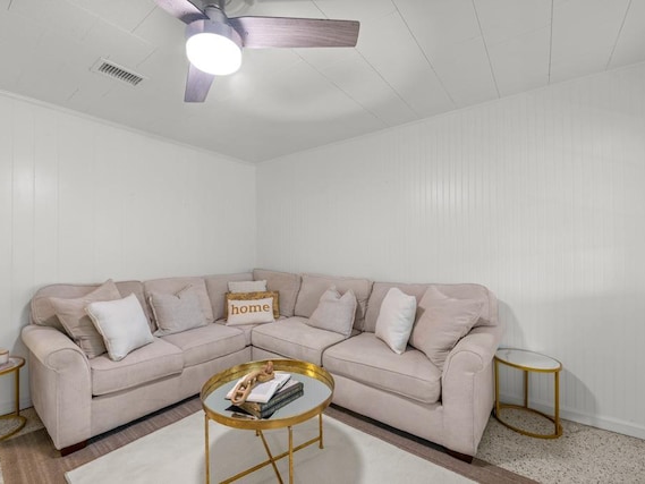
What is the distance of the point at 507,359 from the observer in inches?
94.9

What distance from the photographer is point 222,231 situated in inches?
165

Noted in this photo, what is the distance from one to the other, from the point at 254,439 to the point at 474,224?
2.45 meters

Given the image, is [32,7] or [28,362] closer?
[32,7]

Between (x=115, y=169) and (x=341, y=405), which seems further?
(x=115, y=169)

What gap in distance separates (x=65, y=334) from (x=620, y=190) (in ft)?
13.8

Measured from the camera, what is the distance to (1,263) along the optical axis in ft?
7.92

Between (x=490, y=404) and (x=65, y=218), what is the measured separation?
3816 mm

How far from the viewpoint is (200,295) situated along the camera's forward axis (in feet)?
11.1

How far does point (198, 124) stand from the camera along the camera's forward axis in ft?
10.3

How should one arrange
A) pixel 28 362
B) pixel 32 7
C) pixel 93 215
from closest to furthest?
pixel 32 7 < pixel 28 362 < pixel 93 215

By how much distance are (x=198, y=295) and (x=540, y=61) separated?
3.52 m

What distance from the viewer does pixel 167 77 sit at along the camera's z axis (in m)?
2.26

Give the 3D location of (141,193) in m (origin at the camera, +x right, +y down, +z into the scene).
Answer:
(-1.94, -0.52, 3.32)

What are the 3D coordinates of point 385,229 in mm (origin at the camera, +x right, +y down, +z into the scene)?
(659, -132, 3410)

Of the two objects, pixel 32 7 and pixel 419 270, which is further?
pixel 419 270

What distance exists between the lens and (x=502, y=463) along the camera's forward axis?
198cm

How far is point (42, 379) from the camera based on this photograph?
6.82 ft

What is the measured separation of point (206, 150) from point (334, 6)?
278 cm

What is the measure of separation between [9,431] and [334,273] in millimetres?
3039

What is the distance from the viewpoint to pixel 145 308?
2.96 metres

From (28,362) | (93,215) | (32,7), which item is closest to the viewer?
(32,7)

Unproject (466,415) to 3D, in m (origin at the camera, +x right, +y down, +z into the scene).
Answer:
(0.86, 1.04, 1.96)
